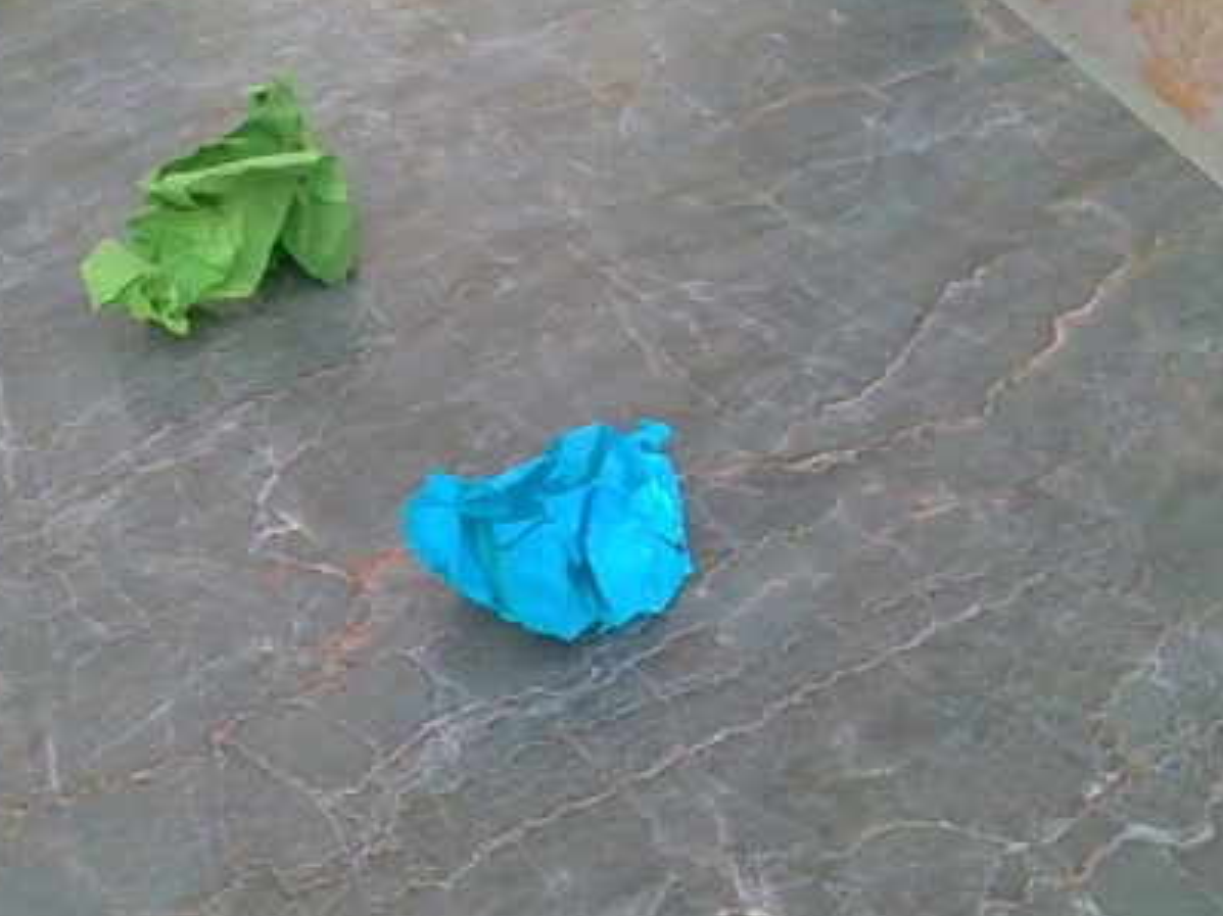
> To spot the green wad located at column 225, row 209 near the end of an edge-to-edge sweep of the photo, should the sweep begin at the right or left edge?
Right.
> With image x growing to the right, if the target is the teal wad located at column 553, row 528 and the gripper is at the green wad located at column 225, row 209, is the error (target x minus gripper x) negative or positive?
Positive.
